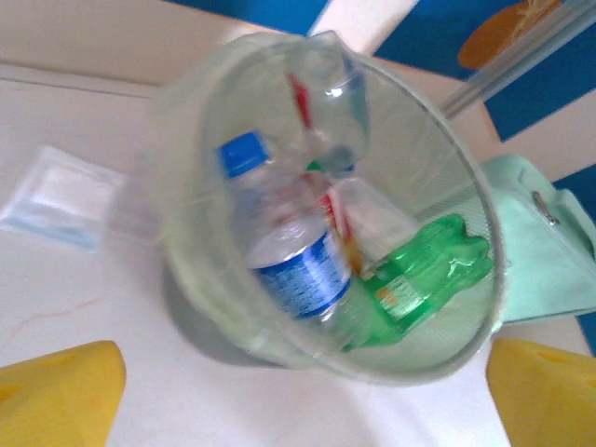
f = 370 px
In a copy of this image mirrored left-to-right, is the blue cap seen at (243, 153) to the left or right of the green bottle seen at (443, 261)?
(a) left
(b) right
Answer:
(b) right
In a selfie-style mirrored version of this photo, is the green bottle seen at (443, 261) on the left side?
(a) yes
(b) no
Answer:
(a) yes
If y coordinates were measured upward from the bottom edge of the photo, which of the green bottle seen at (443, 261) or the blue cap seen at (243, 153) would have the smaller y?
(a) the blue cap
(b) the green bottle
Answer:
(b) the green bottle
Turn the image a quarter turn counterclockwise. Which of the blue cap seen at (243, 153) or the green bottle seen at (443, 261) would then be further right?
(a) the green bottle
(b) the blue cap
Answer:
(a) the green bottle
